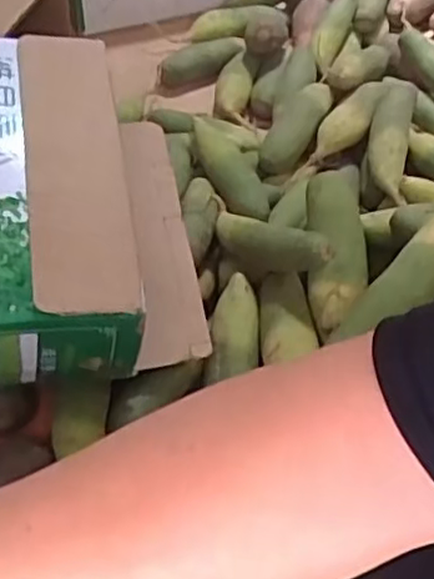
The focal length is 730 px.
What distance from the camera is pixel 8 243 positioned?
664mm

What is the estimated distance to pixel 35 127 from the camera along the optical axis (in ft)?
2.458

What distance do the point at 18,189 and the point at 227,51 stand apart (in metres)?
0.694

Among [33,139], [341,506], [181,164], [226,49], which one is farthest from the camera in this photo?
[226,49]

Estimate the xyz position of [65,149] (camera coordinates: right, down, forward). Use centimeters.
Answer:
(-15.6, -14.5, 76.0)

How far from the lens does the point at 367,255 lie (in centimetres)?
89.7

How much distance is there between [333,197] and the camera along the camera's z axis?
87.6 cm

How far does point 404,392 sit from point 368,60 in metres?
1.028

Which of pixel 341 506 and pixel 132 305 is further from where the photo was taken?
pixel 132 305

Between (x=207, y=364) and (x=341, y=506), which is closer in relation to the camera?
(x=341, y=506)

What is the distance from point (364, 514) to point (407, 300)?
528 millimetres

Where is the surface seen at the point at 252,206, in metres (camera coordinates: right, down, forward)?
(0.046, -0.107, 0.940)

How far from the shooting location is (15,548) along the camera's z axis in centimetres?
24.5

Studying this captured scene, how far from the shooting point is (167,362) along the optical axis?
781 millimetres

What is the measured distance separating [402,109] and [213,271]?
37.5 cm

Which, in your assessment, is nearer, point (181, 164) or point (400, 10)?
point (181, 164)

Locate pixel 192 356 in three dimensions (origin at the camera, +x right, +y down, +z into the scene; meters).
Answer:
(-0.026, 0.072, 0.790)

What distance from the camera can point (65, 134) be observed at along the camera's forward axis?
0.765 meters

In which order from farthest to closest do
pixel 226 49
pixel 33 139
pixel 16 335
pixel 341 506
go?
pixel 226 49
pixel 33 139
pixel 16 335
pixel 341 506

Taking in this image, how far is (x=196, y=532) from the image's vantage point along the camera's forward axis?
0.240 m

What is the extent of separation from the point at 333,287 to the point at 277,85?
0.490 m

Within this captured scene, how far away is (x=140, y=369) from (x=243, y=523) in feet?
1.784

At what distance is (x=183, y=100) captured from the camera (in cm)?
122.1
